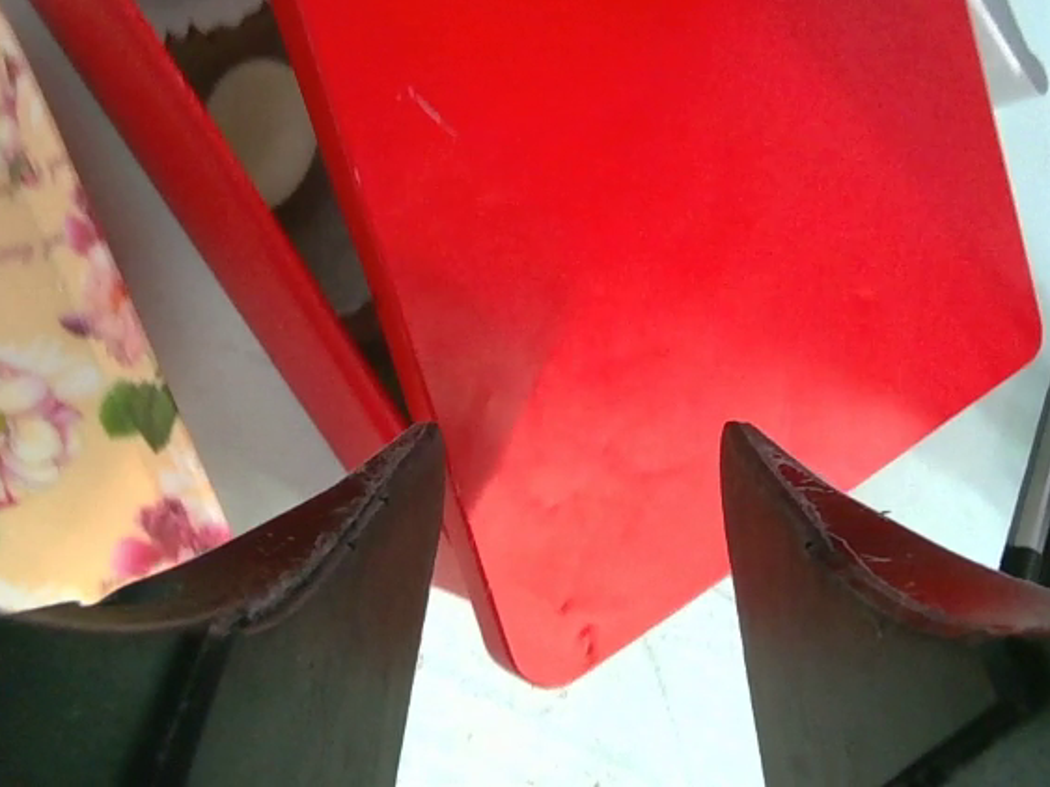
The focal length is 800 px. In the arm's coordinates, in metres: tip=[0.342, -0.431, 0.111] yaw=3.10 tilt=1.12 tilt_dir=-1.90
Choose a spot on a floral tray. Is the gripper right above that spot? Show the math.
Floral tray: at (2, 483)
Going straight down, the gripper lands at: (520, 440)
Error right in the picture ≈ -0.096 m
Error up in the picture ≈ -0.009 m
Picture right, in the arm's axes = (cos(yaw), sin(yaw)) = (cos(3.10), sin(3.10)) = (-0.999, 0.042)
Picture up, in the arm's axes = (-sin(yaw), cos(yaw)) = (-0.042, -0.999)
Move = error right · picture right + error up · picture up = -0.096 · (-0.999, 0.042) + (-0.009) · (-0.042, -0.999) = (0.096, 0.005) m
New position = tip + move = (0.342, -0.431) + (0.096, 0.005) = (0.438, -0.426) m
Distance to move = √(0.096² + 0.005²) = 0.096 m
Lined up (within 0.02 m)? 0.096 ≥ 0.02, so no
